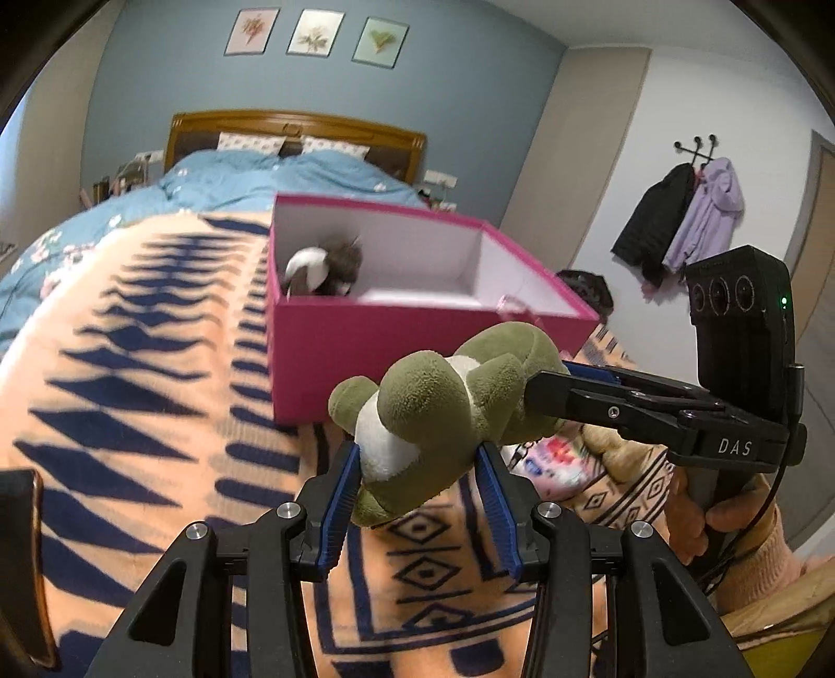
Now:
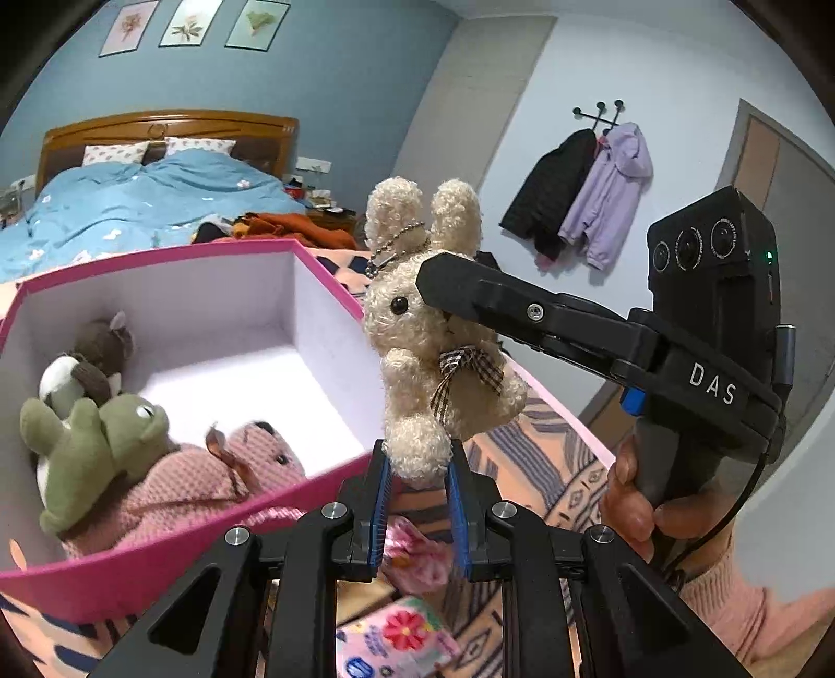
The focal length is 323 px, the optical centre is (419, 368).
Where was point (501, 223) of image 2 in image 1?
[613, 250]
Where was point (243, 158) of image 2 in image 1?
[378, 165]
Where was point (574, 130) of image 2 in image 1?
[676, 163]
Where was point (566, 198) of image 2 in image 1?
[670, 229]
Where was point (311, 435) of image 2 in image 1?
hidden
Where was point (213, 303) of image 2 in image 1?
[420, 252]
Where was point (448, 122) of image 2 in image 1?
[564, 150]
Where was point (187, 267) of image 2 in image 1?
[410, 222]
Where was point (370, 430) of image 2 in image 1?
hidden
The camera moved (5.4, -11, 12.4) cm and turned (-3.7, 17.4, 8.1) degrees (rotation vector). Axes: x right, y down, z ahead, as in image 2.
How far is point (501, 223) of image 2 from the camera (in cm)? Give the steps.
Match in image 1: (613, 250)
Lens distortion: too large to triangulate
Depth by eye ≈ 148.0 cm
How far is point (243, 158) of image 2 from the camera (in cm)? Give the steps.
Match in image 1: (378, 165)
Lens distortion: too large to triangulate
Depth by eye ≈ 134.9 cm
